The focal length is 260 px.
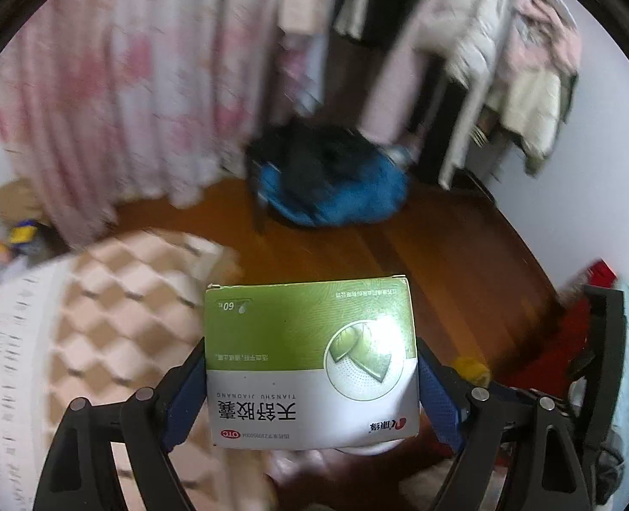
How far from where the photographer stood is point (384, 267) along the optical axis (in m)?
0.991

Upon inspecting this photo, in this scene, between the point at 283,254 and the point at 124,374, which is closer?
the point at 124,374

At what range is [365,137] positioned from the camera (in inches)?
32.49

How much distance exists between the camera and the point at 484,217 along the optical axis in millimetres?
1447

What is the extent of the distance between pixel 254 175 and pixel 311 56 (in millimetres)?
505

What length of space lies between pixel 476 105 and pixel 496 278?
2.858ft

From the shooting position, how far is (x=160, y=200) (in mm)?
967

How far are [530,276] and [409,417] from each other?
5.747 ft

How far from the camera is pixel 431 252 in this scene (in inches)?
43.48

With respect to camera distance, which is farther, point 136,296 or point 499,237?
point 499,237

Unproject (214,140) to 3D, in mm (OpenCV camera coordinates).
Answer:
(-409, -479, 952)

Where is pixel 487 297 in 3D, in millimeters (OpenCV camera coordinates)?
(815, 189, 1023)

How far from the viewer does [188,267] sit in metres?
0.359

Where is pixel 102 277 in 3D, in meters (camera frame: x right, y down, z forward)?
(-0.316, 0.029, 0.295)

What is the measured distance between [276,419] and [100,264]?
0.390 meters

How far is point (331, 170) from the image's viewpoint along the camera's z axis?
2.788ft

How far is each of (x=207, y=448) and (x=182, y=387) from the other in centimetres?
22.8

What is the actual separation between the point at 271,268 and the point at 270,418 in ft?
2.655

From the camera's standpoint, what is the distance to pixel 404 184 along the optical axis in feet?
3.454

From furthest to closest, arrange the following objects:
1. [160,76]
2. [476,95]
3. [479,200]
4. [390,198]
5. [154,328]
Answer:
[479,200] → [390,198] → [476,95] → [160,76] → [154,328]

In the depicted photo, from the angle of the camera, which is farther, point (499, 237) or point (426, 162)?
point (499, 237)

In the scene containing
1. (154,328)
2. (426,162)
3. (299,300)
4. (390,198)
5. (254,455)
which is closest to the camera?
(299,300)

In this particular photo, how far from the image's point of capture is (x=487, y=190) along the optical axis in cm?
134.8
